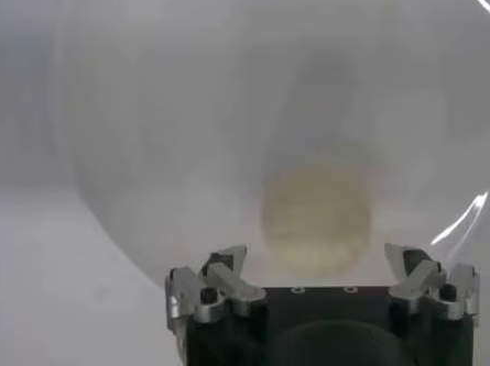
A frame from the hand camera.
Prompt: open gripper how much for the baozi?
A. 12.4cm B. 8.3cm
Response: B

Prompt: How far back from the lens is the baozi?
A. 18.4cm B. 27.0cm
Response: B

